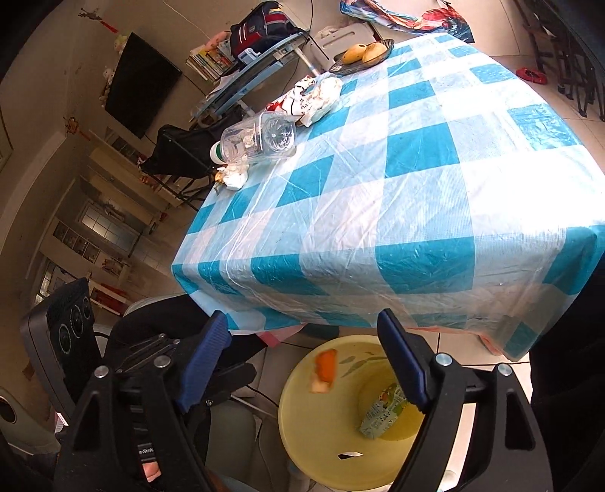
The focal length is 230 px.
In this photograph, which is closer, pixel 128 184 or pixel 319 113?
pixel 319 113

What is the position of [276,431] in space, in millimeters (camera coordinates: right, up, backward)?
(-69, -473, -487)

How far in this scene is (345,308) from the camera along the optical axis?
21.5 cm

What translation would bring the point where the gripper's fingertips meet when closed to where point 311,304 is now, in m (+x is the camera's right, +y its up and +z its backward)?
(0.008, -0.014, -0.101)

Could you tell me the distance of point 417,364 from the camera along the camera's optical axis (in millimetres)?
69

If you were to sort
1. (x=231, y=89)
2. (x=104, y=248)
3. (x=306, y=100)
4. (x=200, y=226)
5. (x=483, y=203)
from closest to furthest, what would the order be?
1. (x=483, y=203)
2. (x=306, y=100)
3. (x=200, y=226)
4. (x=231, y=89)
5. (x=104, y=248)

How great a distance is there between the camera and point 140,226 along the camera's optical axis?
12.845 feet

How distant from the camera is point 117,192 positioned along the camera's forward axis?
3289mm

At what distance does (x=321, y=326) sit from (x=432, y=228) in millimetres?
530

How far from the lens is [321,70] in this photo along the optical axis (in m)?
1.05

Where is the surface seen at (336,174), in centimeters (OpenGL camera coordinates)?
(2.8, 6.7, -18.5)

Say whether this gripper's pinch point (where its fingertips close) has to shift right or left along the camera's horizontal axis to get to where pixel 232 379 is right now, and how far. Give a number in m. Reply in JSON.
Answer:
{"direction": "left", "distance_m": 0.045}

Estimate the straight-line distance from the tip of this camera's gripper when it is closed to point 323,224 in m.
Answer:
0.07

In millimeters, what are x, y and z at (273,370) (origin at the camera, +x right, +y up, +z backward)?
(-87, -343, -622)

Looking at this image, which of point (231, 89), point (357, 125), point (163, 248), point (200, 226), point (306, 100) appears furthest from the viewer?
point (163, 248)

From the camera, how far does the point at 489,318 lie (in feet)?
0.46

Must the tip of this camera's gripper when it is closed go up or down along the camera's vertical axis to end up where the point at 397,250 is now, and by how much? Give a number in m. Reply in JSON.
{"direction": "up", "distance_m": 0.039}

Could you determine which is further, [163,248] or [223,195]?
[163,248]

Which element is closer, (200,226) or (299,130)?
(299,130)

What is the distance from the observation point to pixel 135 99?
146.5 centimetres

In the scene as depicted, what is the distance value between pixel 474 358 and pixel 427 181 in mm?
436

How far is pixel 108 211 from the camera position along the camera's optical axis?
3405 millimetres

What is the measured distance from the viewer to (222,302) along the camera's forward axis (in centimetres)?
33.9

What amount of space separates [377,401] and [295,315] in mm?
277

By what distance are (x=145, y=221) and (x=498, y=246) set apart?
4.86 m

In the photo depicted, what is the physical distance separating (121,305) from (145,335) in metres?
3.31

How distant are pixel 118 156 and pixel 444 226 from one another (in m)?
4.04
